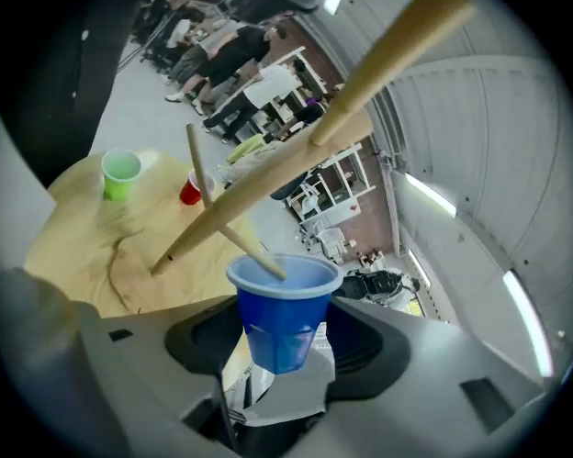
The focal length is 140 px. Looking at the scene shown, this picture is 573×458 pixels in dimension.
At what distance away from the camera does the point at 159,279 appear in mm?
199

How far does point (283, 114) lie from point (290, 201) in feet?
5.917

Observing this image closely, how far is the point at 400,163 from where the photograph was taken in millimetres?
2558

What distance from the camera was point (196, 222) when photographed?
11.4 centimetres

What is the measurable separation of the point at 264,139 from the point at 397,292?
2.298 m

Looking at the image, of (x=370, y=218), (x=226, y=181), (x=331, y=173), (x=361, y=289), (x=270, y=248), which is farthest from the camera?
(x=370, y=218)

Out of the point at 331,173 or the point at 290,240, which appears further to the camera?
the point at 331,173

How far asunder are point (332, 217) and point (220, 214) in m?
3.650

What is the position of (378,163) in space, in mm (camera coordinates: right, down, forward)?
(2458, -1733, 3111)

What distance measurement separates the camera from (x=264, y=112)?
2065 millimetres

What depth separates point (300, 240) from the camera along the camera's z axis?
324.9 centimetres

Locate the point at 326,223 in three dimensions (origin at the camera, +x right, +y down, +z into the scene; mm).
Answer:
(1072, -148, 3649)

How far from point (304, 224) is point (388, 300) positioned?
8.975 feet

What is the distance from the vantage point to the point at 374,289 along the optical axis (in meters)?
1.264

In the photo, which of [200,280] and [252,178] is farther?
[200,280]

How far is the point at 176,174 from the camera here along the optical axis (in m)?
0.317

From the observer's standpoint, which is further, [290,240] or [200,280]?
[290,240]

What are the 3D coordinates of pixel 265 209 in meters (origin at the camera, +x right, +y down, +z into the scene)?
(-0.370, -0.345, 2.451)

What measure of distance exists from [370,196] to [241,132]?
3.782m

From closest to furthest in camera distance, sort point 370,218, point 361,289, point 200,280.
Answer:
point 200,280 → point 361,289 → point 370,218

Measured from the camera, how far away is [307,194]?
10.266 feet

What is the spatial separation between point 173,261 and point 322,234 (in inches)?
122.30

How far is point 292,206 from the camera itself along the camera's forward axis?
10.803 ft
